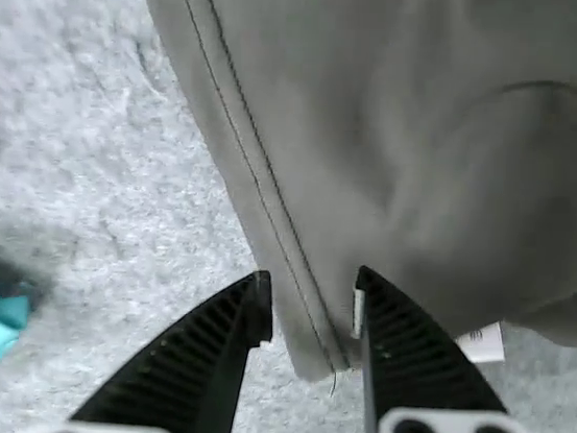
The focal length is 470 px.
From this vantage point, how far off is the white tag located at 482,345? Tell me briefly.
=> From the viewpoint of this photo, the white tag located at 482,345 is 20.4 centimeters away.
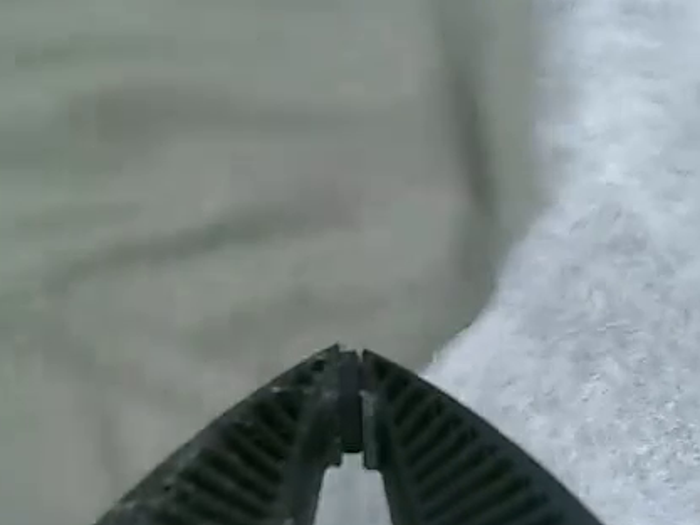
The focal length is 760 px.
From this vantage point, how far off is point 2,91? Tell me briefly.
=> From the viewpoint of this photo, point 2,91 is 17.9 centimeters away.
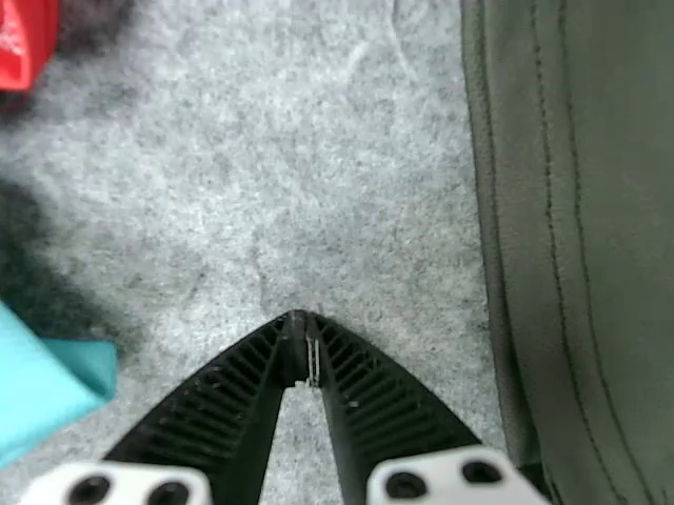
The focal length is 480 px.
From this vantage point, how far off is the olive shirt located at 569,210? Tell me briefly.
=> From the viewpoint of this photo, the olive shirt located at 569,210 is 12.5 centimeters away.
